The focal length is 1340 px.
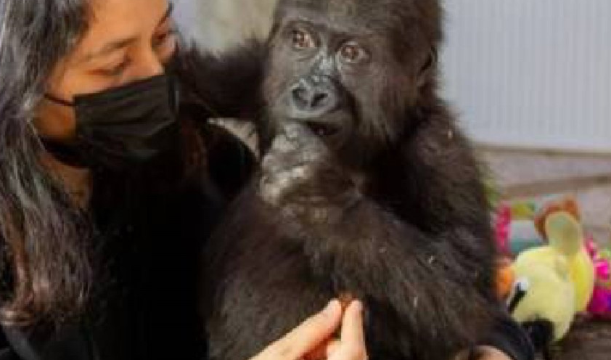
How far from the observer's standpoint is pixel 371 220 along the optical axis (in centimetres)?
150

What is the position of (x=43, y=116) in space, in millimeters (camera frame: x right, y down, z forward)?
(-284, -69, 1440)

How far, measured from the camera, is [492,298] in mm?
1656

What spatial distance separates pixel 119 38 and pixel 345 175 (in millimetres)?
304

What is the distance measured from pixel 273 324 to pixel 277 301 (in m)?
0.03

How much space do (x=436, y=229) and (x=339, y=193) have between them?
191 mm

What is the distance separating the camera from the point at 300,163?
1.48 m

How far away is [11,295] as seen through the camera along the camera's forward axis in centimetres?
132

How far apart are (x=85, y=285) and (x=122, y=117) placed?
199 mm

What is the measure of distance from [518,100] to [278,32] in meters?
3.23

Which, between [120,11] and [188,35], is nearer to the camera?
[120,11]

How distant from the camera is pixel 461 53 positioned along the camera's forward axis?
5.01 meters

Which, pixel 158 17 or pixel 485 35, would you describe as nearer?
pixel 158 17

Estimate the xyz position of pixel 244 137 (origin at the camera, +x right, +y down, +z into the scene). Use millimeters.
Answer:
(-93, -65, 2066)

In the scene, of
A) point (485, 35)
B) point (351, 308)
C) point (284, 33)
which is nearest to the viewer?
point (351, 308)

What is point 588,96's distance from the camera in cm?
488

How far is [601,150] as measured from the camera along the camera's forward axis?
489 cm

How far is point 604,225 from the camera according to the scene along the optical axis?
3103mm

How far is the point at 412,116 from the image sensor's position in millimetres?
1763

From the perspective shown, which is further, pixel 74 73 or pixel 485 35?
pixel 485 35

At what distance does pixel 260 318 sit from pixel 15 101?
14.9 inches

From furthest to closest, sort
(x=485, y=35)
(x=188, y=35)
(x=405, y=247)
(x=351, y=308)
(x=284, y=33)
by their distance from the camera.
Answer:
(x=485, y=35) → (x=188, y=35) → (x=284, y=33) → (x=405, y=247) → (x=351, y=308)

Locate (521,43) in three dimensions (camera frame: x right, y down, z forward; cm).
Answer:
(78, -49, 493)
